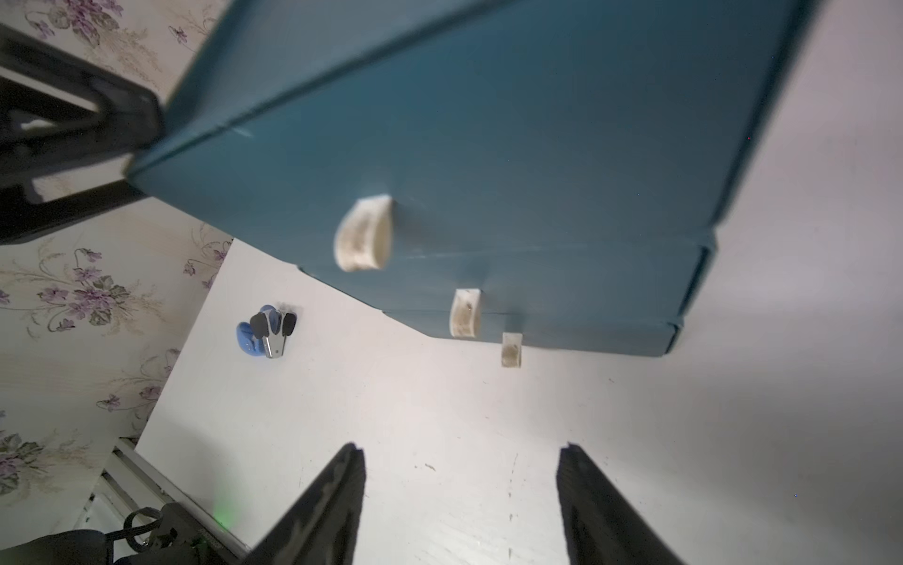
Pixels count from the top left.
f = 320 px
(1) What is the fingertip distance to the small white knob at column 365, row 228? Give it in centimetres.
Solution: 7.0 cm
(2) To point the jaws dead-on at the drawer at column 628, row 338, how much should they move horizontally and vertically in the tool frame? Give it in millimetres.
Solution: 100 mm to the right / 21 mm down
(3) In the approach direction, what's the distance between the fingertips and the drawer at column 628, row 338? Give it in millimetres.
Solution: 88 mm
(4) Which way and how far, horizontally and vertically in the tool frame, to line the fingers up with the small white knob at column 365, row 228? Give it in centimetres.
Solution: 2.6 cm to the left / 6.0 cm up
